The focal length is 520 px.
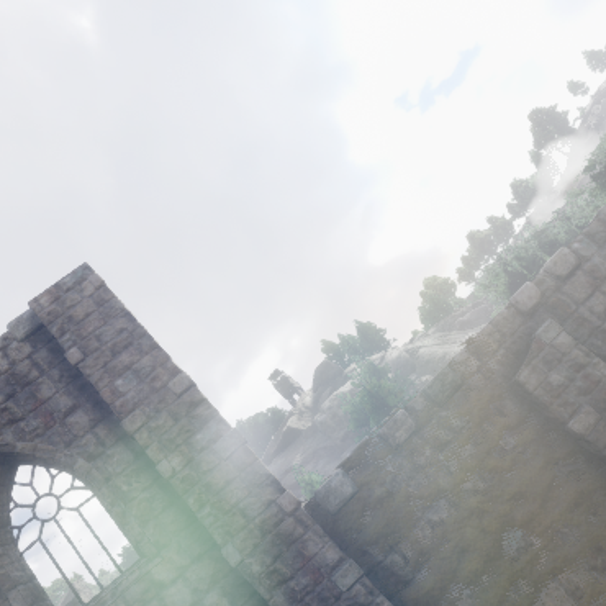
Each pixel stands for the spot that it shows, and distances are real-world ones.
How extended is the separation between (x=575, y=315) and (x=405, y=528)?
16.3ft

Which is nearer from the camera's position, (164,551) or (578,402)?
(164,551)

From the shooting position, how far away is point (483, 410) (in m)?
8.75

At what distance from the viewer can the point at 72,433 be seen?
847 centimetres

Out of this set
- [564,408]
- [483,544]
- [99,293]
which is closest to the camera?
[483,544]

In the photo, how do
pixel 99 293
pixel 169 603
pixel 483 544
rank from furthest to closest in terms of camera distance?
pixel 99 293 → pixel 483 544 → pixel 169 603

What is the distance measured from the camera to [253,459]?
798cm

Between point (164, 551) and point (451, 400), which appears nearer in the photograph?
point (164, 551)

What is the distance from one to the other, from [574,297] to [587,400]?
2.13 meters

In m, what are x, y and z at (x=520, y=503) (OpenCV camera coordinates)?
(3.38, 3.19, 8.00)

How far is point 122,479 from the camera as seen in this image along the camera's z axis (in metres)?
8.09

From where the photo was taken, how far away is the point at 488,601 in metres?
7.28

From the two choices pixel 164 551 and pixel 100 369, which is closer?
pixel 164 551

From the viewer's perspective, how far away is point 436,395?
8821 mm

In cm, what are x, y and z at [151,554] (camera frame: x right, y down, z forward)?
(-236, 393, 755)

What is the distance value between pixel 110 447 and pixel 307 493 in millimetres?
37124

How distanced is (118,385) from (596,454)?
7.84m

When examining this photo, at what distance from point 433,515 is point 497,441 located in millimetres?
1642

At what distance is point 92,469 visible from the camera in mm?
8150

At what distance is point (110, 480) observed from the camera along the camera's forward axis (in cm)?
807

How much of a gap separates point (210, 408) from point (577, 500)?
19.6 ft

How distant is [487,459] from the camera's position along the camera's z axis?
8.34 m

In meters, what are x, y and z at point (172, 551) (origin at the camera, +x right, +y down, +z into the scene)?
(-2.02, 3.86, 7.53)
